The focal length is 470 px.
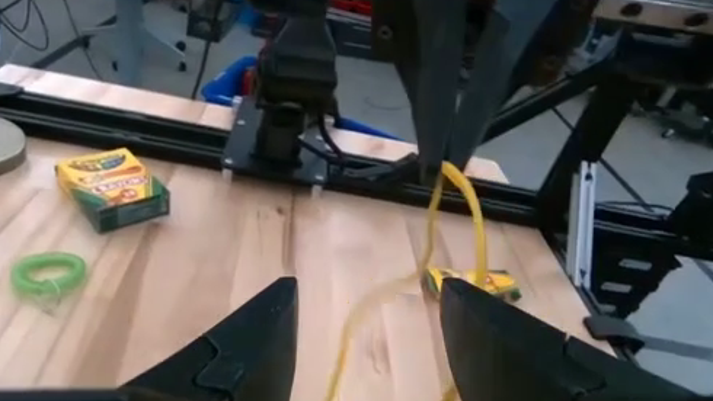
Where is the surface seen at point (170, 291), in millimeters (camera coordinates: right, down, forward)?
(-158, 77, 389)

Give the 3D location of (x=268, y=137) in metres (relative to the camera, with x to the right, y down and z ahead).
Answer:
(-0.103, -0.073, 0.545)

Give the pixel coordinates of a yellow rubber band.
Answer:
(451, 224)

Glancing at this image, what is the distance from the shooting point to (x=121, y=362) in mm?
322

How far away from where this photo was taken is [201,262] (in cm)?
42.7

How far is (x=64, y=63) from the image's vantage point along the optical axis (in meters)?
2.585

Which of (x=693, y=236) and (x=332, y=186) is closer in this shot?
(x=332, y=186)

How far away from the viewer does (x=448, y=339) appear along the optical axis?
100 millimetres

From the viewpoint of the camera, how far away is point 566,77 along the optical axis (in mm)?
537

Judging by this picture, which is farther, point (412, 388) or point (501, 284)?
point (501, 284)

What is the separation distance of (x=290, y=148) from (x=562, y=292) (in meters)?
0.351

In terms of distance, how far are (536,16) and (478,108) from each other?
3.4 cm

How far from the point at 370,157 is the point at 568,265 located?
28.1 centimetres

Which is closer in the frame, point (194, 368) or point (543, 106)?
point (194, 368)

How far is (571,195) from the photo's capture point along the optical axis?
1.984 feet

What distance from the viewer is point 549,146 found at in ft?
10.571

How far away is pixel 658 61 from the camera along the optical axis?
0.611ft

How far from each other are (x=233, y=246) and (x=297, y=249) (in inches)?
2.54
